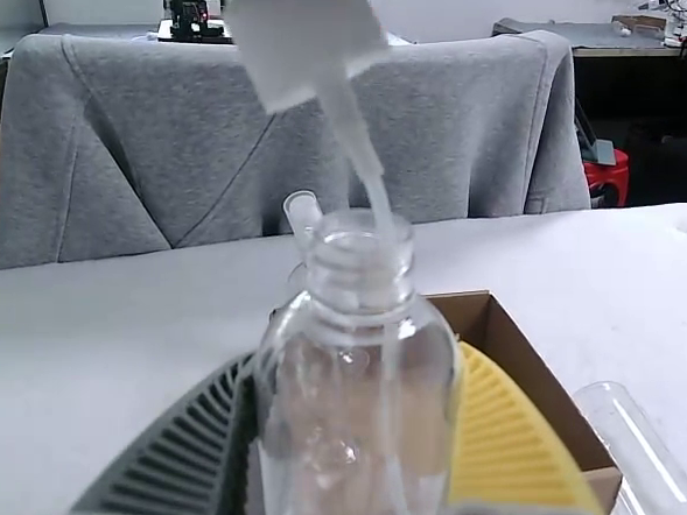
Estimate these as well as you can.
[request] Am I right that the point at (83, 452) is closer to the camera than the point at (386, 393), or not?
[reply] nope
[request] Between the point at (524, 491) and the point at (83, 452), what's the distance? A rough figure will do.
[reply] 300 millimetres
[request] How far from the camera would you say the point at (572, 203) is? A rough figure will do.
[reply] 578 millimetres
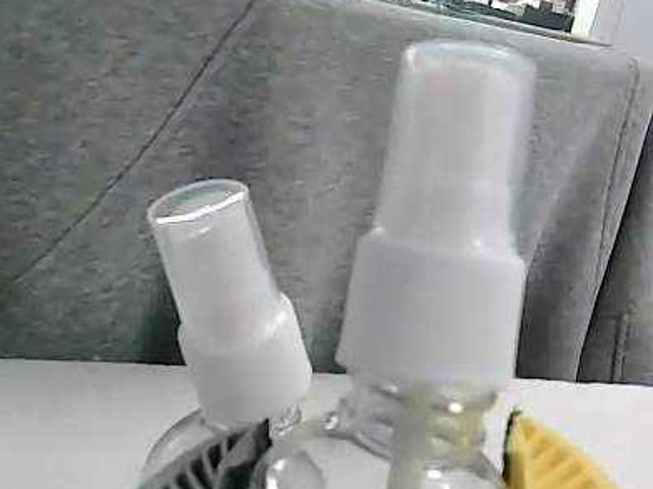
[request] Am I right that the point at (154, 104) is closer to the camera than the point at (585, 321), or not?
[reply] yep
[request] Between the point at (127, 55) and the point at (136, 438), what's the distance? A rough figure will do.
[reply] 170 millimetres
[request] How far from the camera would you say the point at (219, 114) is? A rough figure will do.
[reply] 361 millimetres
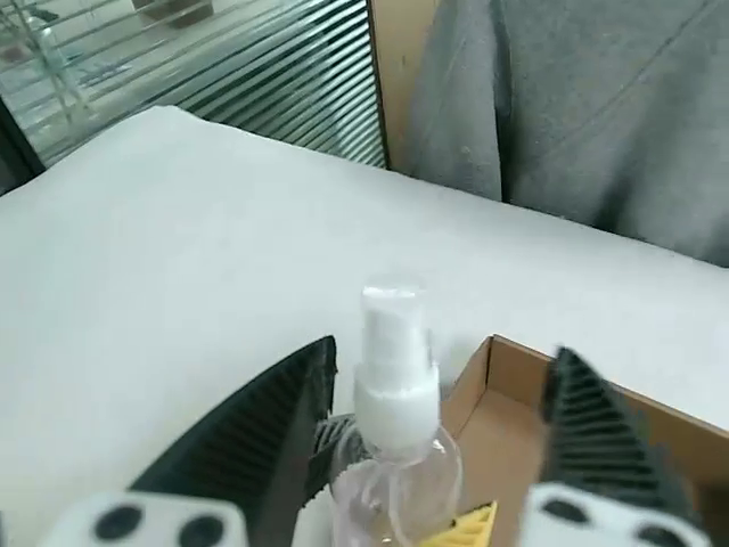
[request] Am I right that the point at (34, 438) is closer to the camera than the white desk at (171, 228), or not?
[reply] yep
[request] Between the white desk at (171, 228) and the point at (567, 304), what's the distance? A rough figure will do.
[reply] 329 millimetres
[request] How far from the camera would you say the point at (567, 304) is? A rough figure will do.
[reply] 359 millimetres
